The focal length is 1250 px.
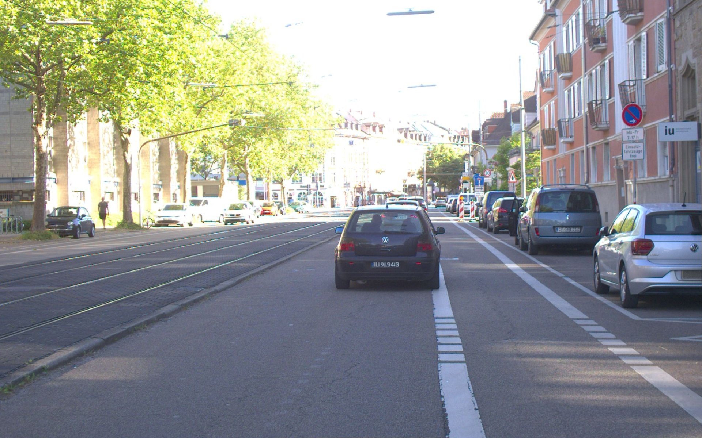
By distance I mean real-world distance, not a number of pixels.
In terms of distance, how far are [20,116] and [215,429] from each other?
210 feet

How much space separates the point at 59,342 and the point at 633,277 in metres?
8.44

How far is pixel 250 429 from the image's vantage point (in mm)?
8328

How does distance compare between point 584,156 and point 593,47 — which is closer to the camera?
point 593,47

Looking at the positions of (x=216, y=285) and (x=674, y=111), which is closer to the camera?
(x=216, y=285)

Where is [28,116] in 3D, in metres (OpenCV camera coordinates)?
(-17.75, -5.41, 69.46)

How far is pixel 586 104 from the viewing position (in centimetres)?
5893

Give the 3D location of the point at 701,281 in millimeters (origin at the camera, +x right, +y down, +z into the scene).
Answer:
(4625, 876, 16444)

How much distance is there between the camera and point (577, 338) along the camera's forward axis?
13.6 m

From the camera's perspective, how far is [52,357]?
11.2 meters

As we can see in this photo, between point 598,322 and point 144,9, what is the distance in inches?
1514

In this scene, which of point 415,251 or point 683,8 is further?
point 683,8

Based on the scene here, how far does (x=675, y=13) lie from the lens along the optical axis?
36750 mm

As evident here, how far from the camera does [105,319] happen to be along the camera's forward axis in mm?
14413

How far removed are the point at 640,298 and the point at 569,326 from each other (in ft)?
8.33

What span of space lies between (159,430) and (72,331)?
207 inches

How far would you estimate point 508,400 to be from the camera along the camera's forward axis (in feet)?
30.8

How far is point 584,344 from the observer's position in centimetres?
1315

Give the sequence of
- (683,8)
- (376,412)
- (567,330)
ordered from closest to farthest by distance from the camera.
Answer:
(376,412), (567,330), (683,8)

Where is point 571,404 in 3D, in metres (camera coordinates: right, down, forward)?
(1.66, 1.41, 9.30)

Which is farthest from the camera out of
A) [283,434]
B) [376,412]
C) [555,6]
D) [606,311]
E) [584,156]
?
[555,6]

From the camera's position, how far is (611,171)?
51.2 meters

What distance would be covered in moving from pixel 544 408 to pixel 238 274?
14283 millimetres
